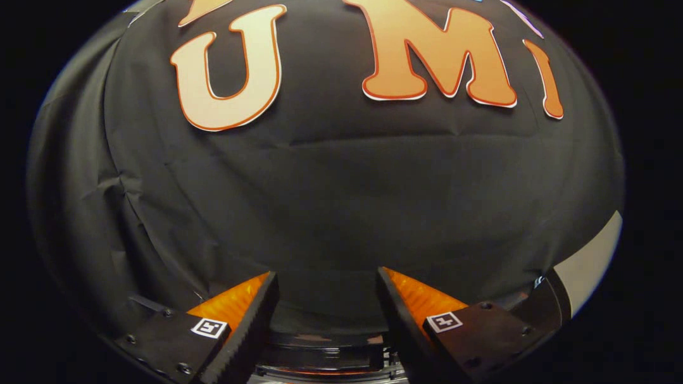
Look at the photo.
please estimate depth for pixel <324, 220>
I need it in inches. Reply in plain English.

Relative to the camera, pixel <324, 220> sits at a depth of 18.8 inches.

Where along the depth axis is the black cloth wall at <319, 210>, counting from the camera? I need it in inches. Reply in plain English.

The black cloth wall at <319, 210> is at a depth of 18.4 inches.

Quick check: how far is the black cloth wall at <319, 210> from pixel <257, 255>? I need it in inches. Reply in plain English.

Measured in 3D, the distance from the black cloth wall at <319, 210> to pixel <257, 255> is 10.9 inches.

